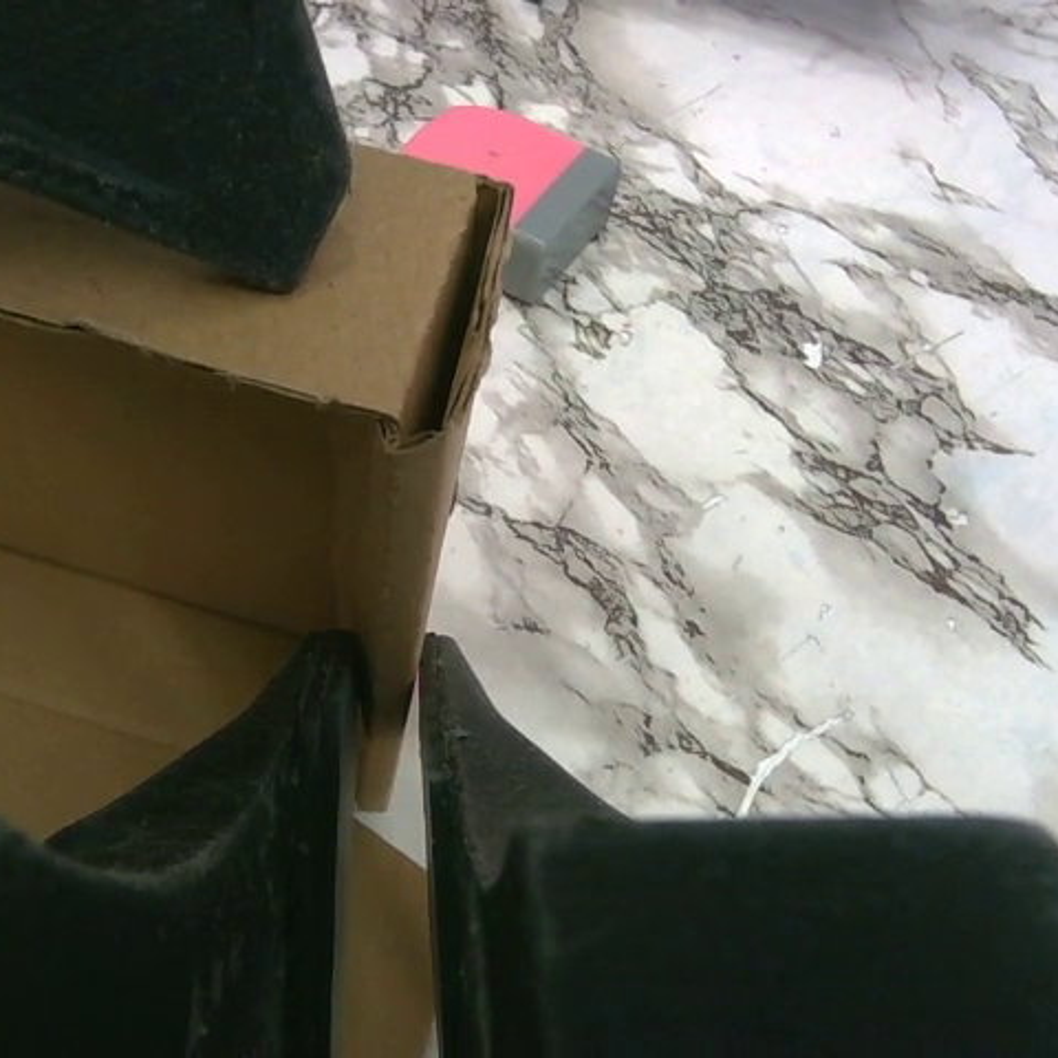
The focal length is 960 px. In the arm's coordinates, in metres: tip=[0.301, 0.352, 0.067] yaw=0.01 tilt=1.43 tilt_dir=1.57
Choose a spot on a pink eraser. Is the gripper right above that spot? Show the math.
Pink eraser: pixel (481, 142)
Where the gripper would land: (386, 656)
Gap right in the image ≈ 0.025 m
Gap up in the image ≈ 0.159 m
Image right, in the arm's axes = (cos(yaw), sin(yaw)) = (cos(0.01), sin(0.01)) = (1.000, 0.010)
Image up, in the arm's axes = (-sin(yaw), cos(yaw)) = (-0.010, 1.000)
Move = gap right × image right + gap up × image up = 0.025 × (1.000, 0.010) + 0.159 × (-0.010, 1.000) = (0.023, 0.159) m
Target = tip + move = (0.301, 0.352) + (0.023, 0.159) = (0.324, 0.511) m
Distance to move = √(0.023² + 0.159²) = 0.161 m
Lined up (within 0.02 m)? 0.161 ≥ 0.02, so no
